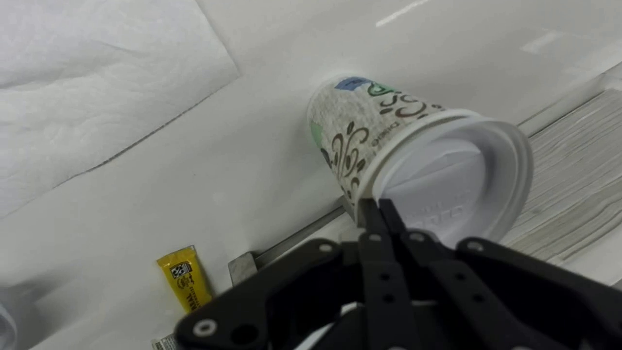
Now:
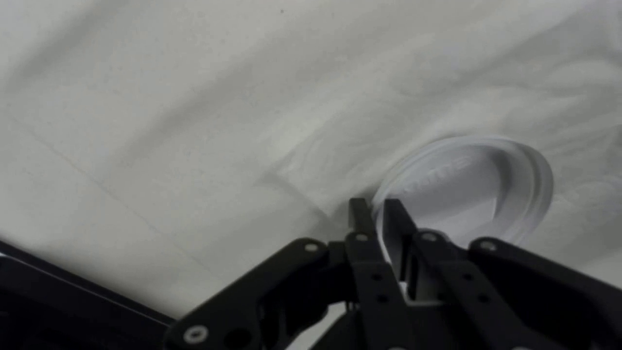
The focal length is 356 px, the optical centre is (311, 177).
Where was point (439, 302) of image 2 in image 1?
on the gripper
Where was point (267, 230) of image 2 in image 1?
out of view
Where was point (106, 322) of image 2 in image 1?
out of view
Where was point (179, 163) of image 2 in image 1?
out of view
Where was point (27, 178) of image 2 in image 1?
out of view
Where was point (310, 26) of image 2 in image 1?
out of view
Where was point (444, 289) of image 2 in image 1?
on the gripper
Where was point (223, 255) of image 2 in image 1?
out of view
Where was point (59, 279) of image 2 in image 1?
out of view
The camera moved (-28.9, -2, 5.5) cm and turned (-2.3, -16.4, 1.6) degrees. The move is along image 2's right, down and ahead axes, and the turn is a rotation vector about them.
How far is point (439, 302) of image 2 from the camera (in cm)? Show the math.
Same point in image 1: it moves with the camera, so can't triangulate
Depth by eye ~ 9.9 cm
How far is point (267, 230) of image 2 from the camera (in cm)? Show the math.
Same point in image 1: out of view, so can't triangulate
Depth by eye ~ 18.1 cm
